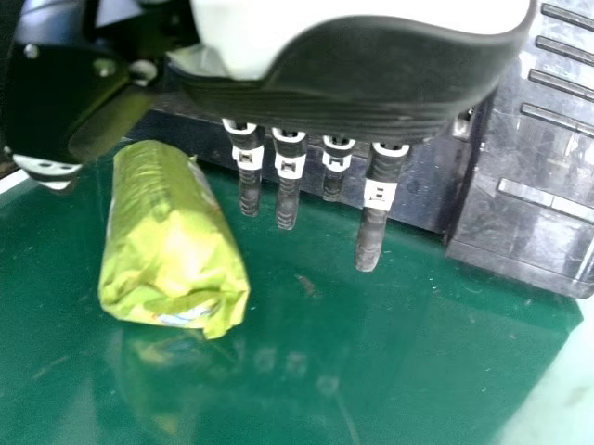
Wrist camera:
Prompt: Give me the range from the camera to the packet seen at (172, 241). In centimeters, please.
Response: The depth is 13.1 centimeters.

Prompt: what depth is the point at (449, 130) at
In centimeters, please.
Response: About 21.2 centimeters.

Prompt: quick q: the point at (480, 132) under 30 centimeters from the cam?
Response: Yes.

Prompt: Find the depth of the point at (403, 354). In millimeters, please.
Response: Roughly 154 millimeters from the viewpoint.

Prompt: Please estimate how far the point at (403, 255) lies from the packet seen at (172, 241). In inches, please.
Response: Looks like 5.7 inches.

